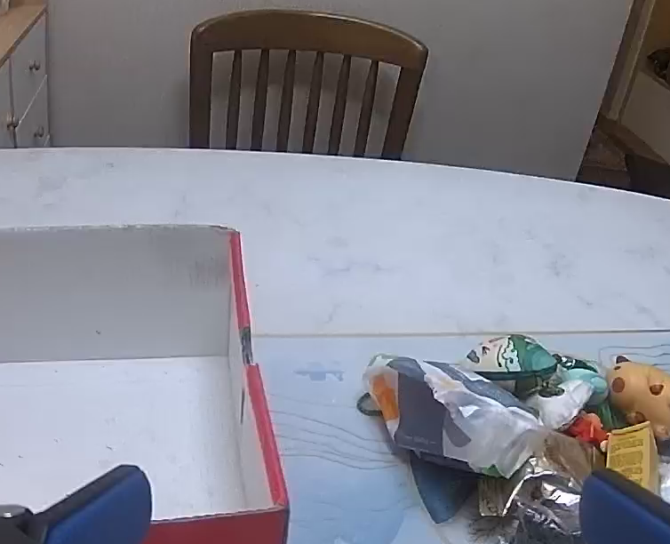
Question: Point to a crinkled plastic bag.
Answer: (456, 415)

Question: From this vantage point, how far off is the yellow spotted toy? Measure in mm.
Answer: around 437 millimeters

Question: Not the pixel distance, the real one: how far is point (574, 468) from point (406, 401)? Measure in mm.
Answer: around 113 millimeters

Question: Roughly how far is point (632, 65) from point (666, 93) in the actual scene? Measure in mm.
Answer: around 284 millimeters

